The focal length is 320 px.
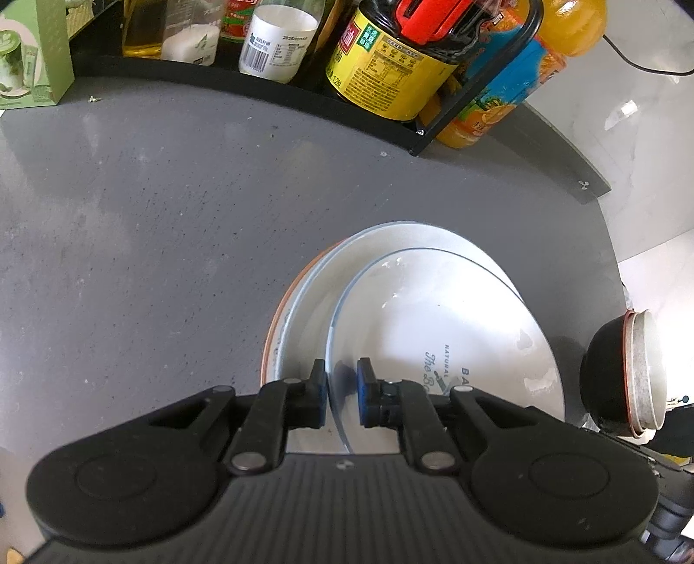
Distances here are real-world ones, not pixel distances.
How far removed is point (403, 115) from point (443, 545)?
294mm

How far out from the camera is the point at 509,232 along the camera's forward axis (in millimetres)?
331

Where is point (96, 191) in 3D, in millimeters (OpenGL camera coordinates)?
(-166, 66, -164)

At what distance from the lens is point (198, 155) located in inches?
7.99

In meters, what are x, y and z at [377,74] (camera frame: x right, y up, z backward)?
(0.027, 0.169, -0.213)

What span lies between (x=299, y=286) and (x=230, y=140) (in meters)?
0.140

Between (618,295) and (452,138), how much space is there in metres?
0.504

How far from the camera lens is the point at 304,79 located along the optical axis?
24.9 centimetres

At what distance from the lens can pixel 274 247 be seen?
0.208 m

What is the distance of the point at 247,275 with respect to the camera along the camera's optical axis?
0.195 m

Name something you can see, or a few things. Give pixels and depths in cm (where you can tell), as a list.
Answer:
- black wire rack (269,87)
- grey counter (152,225): 17.7 cm
- white plate (433,330): 20.4 cm

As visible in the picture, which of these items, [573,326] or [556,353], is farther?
[573,326]

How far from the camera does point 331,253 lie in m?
0.171

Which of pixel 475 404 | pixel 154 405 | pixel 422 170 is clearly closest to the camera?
pixel 475 404

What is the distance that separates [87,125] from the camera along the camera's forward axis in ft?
0.552

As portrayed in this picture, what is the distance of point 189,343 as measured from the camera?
0.554 ft

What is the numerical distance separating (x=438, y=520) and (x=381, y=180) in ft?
0.857

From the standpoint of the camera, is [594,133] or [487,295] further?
[594,133]
